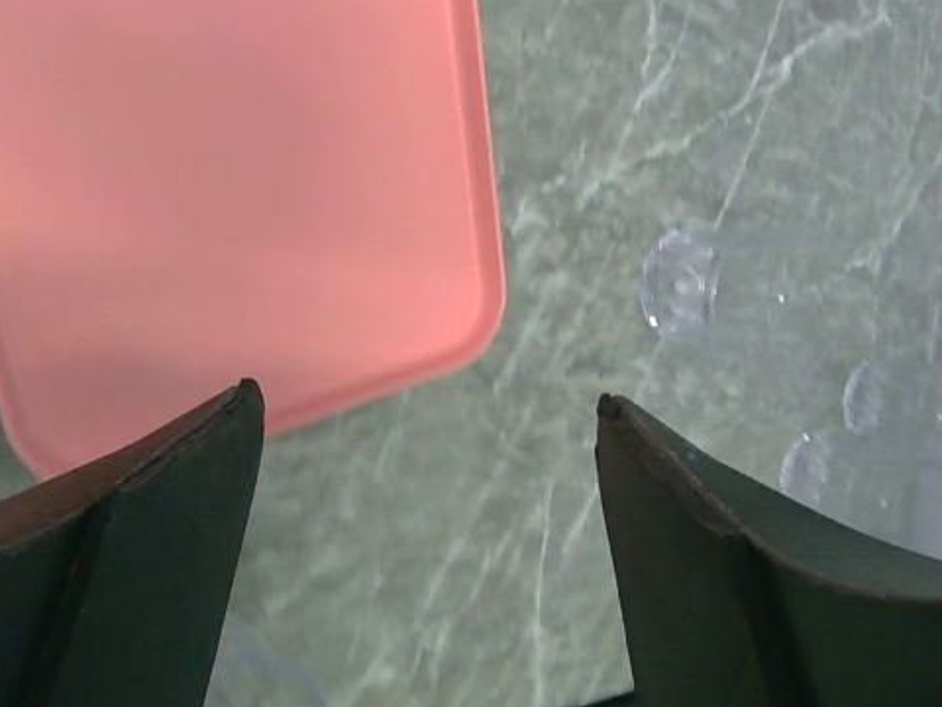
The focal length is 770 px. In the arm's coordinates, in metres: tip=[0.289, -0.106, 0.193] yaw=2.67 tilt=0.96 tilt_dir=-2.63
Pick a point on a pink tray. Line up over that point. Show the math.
Pink tray: at (193, 55)
Spot straight below the gripper: (153, 313)
Offset right in the picture ≈ 0.018 m
Offset up in the picture ≈ 0.095 m
Picture right, in the arm's axes = (cos(yaw), sin(yaw)) = (cos(2.67), sin(2.67)) = (-0.891, 0.454)
Picture up, in the arm's axes = (-sin(yaw), cos(yaw)) = (-0.454, -0.891)
Move = offset right * picture right + offset up * picture up = 0.018 * (-0.891, 0.454) + 0.095 * (-0.454, -0.891) = (-0.059, -0.076) m
Target = tip + move = (0.289, -0.106) + (-0.059, -0.076) = (0.230, -0.182) m
Length of the move = sqrt((-0.059)^2 + (-0.076)^2) = 0.096 m
Lined up before moving (within 0.02 m)? 0.096 >= 0.02, so no
